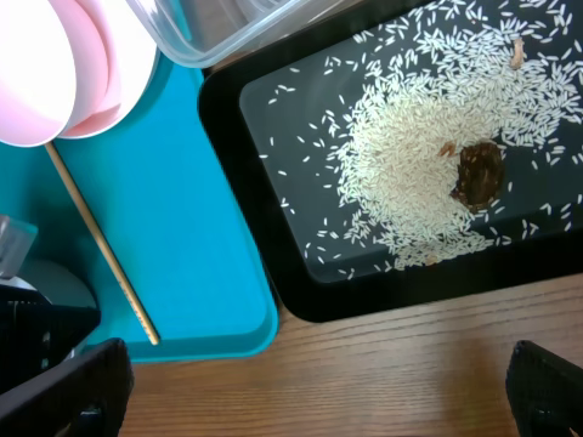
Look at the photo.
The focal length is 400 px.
depth order the spot at pixel (x=109, y=362) vs the rice grains at (x=400, y=182) - farther: The rice grains at (x=400, y=182).
measured depth of the brown scrap at (x=480, y=174): 23.6 centimetres.
camera-to-spot at pixel (x=239, y=279) distance: 34.5 centimetres.
